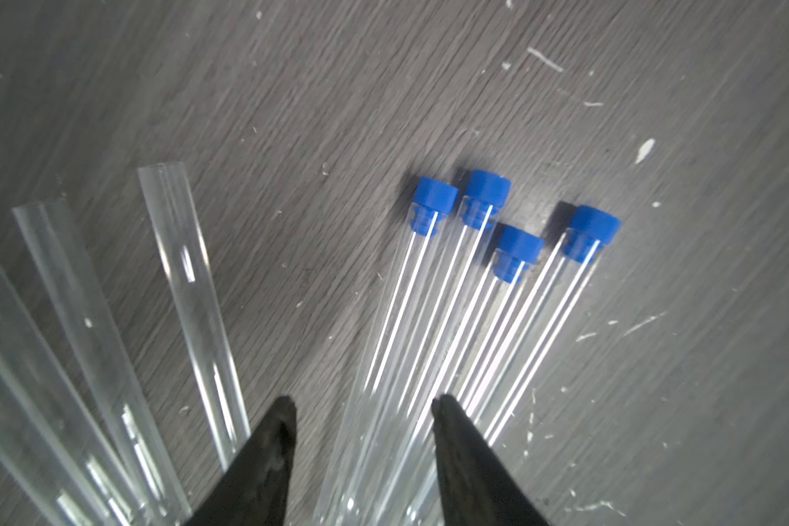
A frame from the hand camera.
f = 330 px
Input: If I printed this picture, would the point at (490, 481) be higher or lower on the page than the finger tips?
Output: lower
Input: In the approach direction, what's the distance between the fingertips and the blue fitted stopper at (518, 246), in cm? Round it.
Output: about 5 centimetres
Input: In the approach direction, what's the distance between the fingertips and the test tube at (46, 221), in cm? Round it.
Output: about 6 centimetres
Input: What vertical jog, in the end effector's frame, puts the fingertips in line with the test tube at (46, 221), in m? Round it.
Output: up: 0.03 metres
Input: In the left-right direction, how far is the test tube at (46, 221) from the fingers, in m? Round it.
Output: left: 0.12 metres
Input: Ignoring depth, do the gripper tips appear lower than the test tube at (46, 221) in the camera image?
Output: yes
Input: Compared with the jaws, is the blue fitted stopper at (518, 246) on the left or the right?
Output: right
